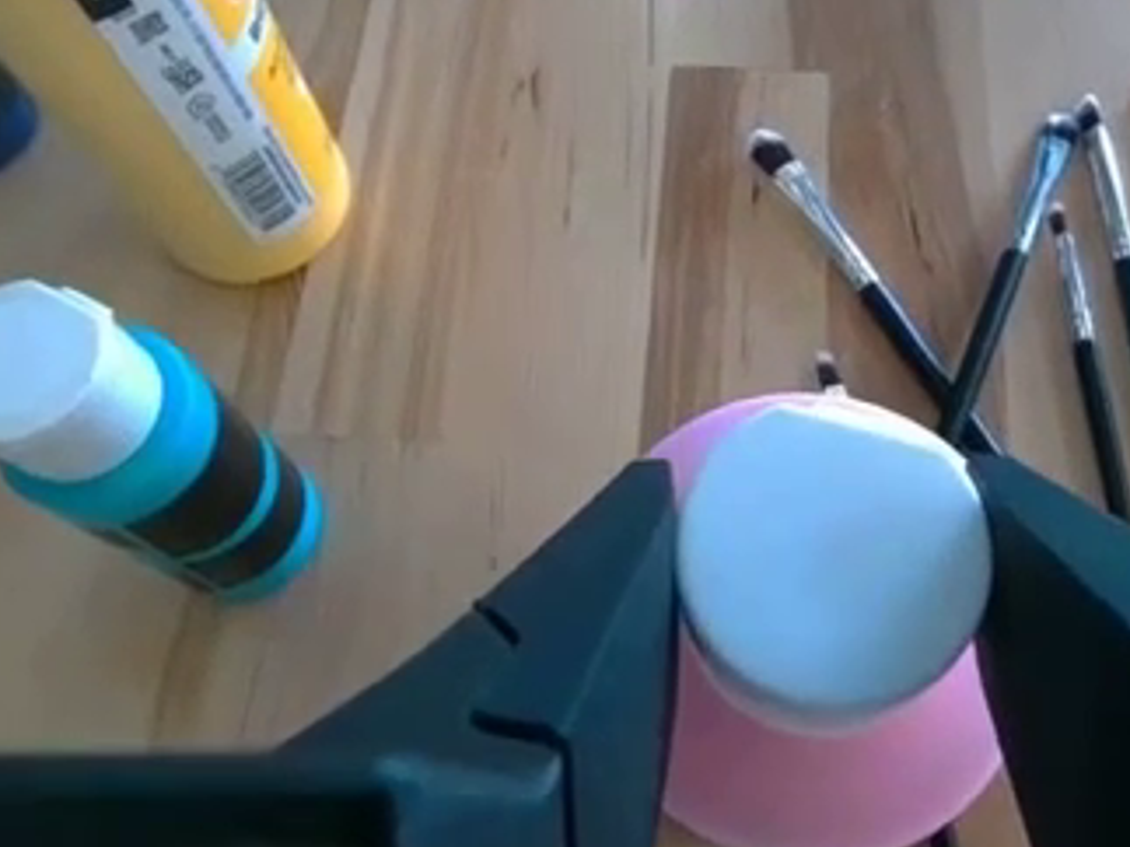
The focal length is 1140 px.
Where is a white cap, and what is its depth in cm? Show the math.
Pixel: (43, 379)
Endpoints: (4, 459), (84, 300)
Span in the image = sqrt((84 - 4)^2 + (459 - 300)^2) = 178 px
Physical span: about 2.6 cm
Distance from the camera = focal length * physical span / span in the image = 1140 * 2.6 / 178 = 16.7 cm
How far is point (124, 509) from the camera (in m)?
0.19
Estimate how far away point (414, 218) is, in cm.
29.5
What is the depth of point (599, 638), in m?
0.07
